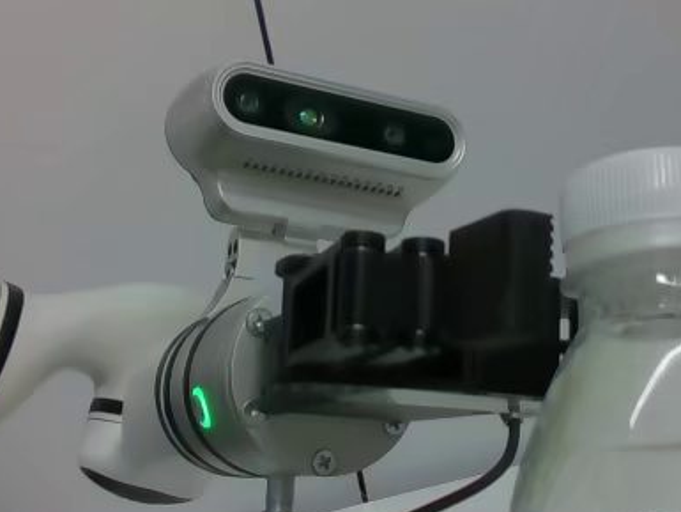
**Question:** In the actual world, the surface at (593, 121) is how far from the surface at (130, 163)?
a: 31.7 centimetres
b: 58.3 centimetres
c: 17.3 centimetres
**Answer:** a: 31.7 centimetres

**Question:** Find the depth of the surface at (630, 128).
a: 139.3 centimetres
b: 75.1 centimetres
**Answer:** b: 75.1 centimetres

**Question:** So is the surface at (667, 68) further from the camera than 40 centimetres, would you say?
a: No
b: Yes
**Answer:** b: Yes

**Question:** the depth at the surface at (593, 121)?
a: 152.2 centimetres
b: 74.8 centimetres
c: 309.7 centimetres
**Answer:** b: 74.8 centimetres

**Question:** How far away does the surface at (167, 256) sit from the point where this was shot?
a: 73.0 centimetres
b: 116.1 centimetres
**Answer:** a: 73.0 centimetres

**Question:** What's the camera depth reading for the surface at (130, 163)?
a: 71.5 centimetres
b: 144.2 centimetres
**Answer:** a: 71.5 centimetres

**Question:** How far is the surface at (444, 202) from where the picture was taken?
a: 39.9 centimetres
b: 138.3 centimetres
c: 21.4 centimetres
d: 74.3 centimetres
**Answer:** d: 74.3 centimetres

